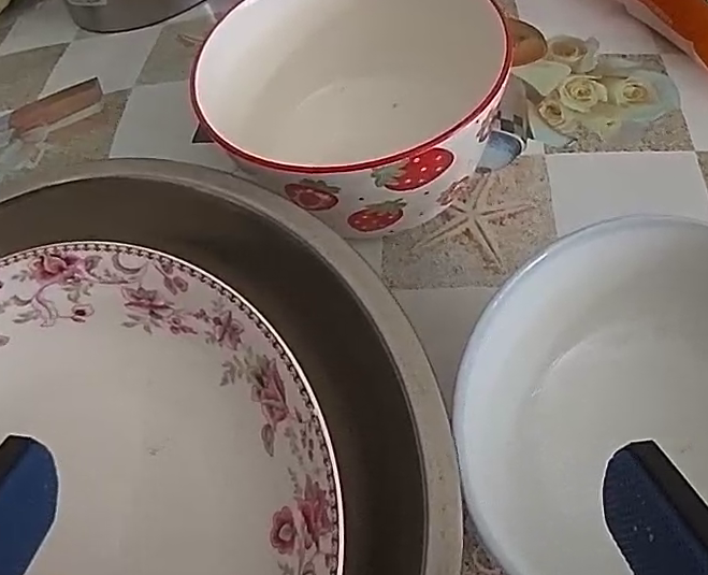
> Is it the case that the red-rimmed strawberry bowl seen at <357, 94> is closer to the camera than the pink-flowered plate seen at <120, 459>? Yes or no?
No
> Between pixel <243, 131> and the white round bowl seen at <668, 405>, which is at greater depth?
That's pixel <243, 131>.
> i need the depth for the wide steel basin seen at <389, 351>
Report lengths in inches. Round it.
It's about 6 inches away.
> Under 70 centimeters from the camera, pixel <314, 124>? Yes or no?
Yes
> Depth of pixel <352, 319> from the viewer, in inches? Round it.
About 7 inches.
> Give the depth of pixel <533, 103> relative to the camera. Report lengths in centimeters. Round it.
27 centimeters from the camera.
